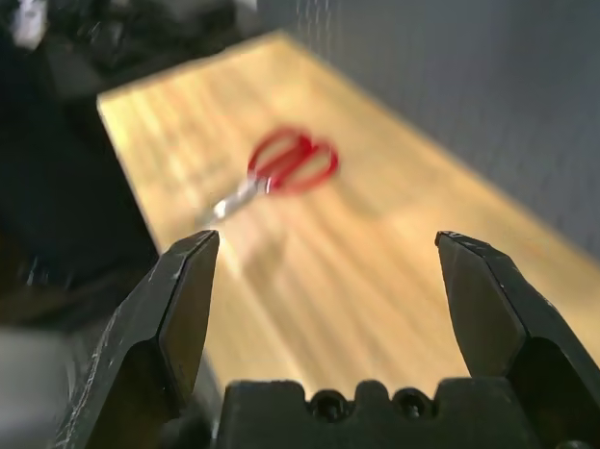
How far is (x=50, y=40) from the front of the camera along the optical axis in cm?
58.3

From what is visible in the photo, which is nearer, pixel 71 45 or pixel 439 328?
pixel 439 328

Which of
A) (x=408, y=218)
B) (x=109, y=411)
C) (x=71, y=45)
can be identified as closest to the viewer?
(x=109, y=411)

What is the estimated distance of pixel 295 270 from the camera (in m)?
0.314

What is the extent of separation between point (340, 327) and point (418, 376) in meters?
0.061

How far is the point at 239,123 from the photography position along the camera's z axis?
1.526ft

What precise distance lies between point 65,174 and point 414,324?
649 millimetres

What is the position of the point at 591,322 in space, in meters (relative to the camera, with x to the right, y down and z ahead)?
(0.200, 0.067, 0.259)

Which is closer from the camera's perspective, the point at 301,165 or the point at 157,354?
the point at 157,354

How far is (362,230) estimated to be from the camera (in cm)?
33.5

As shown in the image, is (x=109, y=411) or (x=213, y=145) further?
(x=213, y=145)

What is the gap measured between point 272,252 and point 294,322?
0.070 metres

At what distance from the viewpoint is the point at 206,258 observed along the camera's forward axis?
115mm

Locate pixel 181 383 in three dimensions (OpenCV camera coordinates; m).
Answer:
(-0.027, 0.036, 0.086)

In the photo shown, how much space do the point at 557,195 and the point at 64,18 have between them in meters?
0.679

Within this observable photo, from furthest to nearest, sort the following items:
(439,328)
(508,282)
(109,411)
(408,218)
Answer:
(408,218), (439,328), (508,282), (109,411)

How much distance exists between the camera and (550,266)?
29.1cm

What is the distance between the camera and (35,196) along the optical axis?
70.4 centimetres

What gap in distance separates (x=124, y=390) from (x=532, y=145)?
323 millimetres

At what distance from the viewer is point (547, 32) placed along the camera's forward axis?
0.248 meters

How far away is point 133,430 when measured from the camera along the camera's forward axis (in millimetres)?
73

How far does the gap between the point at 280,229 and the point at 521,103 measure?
218 mm

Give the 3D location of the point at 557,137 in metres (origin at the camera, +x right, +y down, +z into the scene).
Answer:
(0.187, -0.063, 0.274)
